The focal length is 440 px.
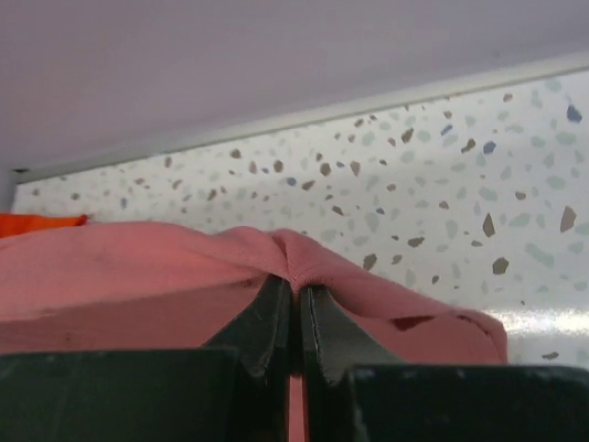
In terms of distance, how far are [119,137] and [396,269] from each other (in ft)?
1.660

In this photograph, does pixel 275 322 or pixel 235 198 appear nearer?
pixel 275 322

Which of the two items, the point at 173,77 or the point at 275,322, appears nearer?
the point at 275,322

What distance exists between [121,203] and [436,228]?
19.61 inches

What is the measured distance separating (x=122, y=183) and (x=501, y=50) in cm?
58.7

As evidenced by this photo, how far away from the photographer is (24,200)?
0.831 metres

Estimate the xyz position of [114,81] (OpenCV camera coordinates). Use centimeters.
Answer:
(-23.6, -18.3, 56.9)

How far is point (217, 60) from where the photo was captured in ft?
1.715

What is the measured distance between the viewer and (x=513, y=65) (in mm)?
496

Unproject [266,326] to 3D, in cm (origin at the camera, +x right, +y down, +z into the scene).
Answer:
(-0.6, 2.2, 9.0)

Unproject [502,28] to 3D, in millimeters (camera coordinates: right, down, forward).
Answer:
(220, -204, 454)

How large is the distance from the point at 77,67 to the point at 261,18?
256mm

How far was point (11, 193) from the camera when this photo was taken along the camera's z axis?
35.18 inches

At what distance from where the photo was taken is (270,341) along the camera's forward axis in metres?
0.082

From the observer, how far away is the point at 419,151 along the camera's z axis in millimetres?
518

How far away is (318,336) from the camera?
0.084m

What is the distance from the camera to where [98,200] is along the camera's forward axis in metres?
0.739

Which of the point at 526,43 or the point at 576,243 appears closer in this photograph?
the point at 576,243

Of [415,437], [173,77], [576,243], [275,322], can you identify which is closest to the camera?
[415,437]

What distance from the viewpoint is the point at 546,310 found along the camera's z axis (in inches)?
16.44

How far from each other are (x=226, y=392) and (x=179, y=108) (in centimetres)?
64.0

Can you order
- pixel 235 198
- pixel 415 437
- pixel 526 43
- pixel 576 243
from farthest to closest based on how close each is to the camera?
pixel 235 198 → pixel 526 43 → pixel 576 243 → pixel 415 437

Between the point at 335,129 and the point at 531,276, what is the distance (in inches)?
11.56
